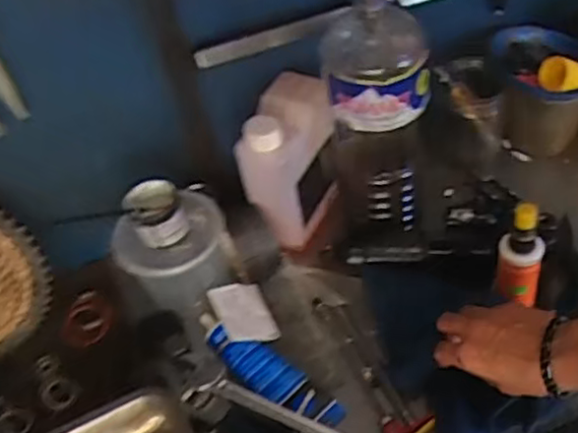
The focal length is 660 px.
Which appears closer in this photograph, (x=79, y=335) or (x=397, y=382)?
(x=397, y=382)

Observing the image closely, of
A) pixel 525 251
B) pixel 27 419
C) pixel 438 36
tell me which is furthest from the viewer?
pixel 438 36

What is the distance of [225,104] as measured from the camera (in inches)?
29.86

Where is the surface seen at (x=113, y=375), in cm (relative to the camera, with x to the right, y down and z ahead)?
(-18.5, 17.4, 72.6)

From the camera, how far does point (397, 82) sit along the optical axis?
64.4 cm

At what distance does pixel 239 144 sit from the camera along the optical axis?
734 millimetres

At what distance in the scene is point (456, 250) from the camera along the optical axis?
2.455 ft

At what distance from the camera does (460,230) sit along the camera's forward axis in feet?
2.532

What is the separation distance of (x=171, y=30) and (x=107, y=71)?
0.260 ft

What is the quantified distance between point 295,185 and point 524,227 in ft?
0.839

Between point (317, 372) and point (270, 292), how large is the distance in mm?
117

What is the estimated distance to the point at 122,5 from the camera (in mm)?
649

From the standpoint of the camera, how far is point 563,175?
87.1 centimetres

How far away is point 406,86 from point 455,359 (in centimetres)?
26.6

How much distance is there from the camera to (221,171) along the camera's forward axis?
2.674 ft

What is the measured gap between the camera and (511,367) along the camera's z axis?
0.546 m

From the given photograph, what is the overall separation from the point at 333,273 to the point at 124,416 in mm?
278

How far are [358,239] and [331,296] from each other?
7.5cm

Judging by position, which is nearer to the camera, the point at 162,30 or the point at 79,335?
the point at 162,30

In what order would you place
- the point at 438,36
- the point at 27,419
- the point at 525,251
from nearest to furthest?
the point at 525,251 < the point at 27,419 < the point at 438,36

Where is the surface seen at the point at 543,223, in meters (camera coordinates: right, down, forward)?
(0.295, 0.009, 0.742)

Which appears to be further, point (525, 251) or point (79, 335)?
point (79, 335)

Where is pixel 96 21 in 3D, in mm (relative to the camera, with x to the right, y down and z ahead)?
(-170, -173, 664)
